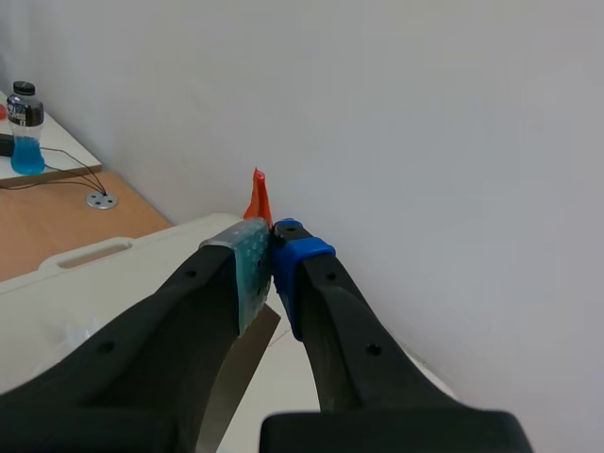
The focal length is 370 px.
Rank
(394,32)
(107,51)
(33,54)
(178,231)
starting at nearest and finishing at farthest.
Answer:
(394,32) → (178,231) → (107,51) → (33,54)

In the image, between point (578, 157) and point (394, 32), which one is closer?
point (578, 157)

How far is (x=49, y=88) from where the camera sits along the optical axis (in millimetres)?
1121

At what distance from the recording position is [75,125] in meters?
1.10

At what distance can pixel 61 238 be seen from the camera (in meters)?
0.81

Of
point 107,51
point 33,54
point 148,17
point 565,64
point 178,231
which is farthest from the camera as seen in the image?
point 33,54

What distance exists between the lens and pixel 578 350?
1.742 feet

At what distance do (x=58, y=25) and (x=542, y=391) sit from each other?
1396mm

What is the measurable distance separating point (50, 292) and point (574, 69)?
70.4 cm

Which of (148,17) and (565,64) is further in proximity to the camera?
(148,17)

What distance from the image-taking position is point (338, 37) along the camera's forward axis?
0.59 metres

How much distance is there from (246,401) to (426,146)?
1.437 feet

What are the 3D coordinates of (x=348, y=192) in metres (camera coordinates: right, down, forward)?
(0.073, -0.058, 0.662)

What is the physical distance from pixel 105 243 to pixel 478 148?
0.57 metres

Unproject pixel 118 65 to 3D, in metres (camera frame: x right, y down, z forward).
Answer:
(-0.470, -0.396, 0.909)

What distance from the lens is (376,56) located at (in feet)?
1.86

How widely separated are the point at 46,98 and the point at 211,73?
2.453 ft

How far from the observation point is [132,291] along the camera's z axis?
19.91 inches

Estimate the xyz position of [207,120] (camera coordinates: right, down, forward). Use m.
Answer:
(-0.218, -0.226, 0.800)

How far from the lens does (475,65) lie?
1.641 ft

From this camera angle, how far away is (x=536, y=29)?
45.4 centimetres

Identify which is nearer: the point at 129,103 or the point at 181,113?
the point at 181,113

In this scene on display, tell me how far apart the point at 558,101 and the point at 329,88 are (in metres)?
0.33
